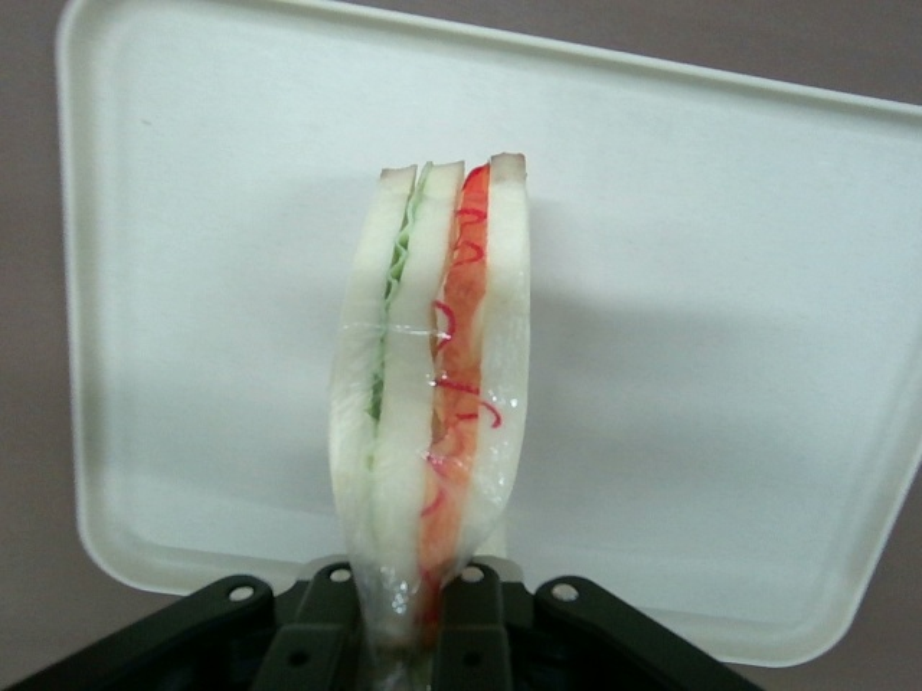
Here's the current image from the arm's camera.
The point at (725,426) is 0.0 centimetres above the table.
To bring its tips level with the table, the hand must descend 9.7 centimetres.
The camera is 23.9 centimetres above the table.
